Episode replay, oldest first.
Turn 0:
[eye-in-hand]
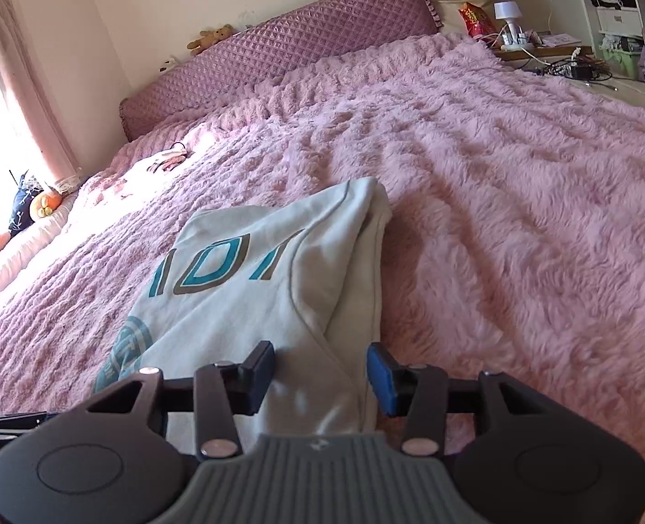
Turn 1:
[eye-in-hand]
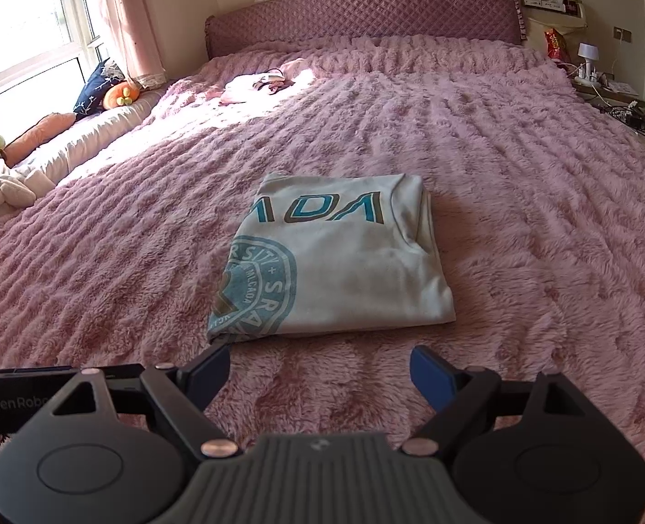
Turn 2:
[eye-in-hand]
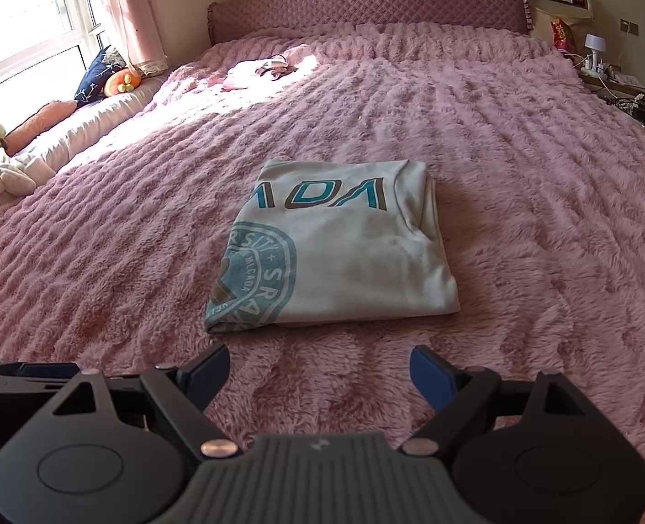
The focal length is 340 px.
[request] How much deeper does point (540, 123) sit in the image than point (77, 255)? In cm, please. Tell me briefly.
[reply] It's 12.2 cm deeper.
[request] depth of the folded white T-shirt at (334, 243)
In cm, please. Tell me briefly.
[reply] Depth: 38.0 cm.
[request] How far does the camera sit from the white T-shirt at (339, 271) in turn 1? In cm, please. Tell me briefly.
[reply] 37.5 cm or so.
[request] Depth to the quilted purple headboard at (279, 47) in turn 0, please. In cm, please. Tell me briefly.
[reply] 155.7 cm from the camera.
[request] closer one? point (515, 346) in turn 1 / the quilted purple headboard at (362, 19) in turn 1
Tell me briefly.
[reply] It looks like point (515, 346) in turn 1 is nearer.
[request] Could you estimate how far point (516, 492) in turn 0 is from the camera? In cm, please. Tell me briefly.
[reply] 4.0 cm, roughly.
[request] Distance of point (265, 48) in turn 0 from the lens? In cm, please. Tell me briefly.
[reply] The camera is 157.1 cm from point (265, 48) in turn 0.
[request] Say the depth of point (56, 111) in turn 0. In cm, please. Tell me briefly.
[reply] Around 130.2 cm.
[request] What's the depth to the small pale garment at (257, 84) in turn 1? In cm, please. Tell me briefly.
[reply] The small pale garment at (257, 84) in turn 1 sits about 131.4 cm away.
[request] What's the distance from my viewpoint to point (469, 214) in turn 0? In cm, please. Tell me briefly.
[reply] 27.7 cm from the camera.
